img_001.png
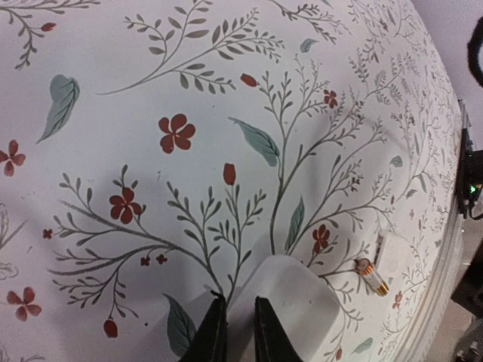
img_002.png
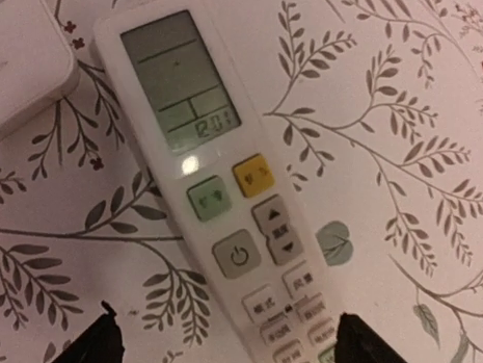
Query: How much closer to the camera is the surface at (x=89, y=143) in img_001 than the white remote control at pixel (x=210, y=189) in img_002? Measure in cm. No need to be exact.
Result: 3 centimetres.
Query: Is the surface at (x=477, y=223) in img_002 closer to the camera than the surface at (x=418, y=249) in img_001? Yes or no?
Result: Yes.
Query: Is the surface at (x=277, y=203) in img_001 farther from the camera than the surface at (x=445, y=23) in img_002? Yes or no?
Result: No.
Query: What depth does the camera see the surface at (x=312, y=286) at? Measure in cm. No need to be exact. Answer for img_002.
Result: About 13 centimetres.
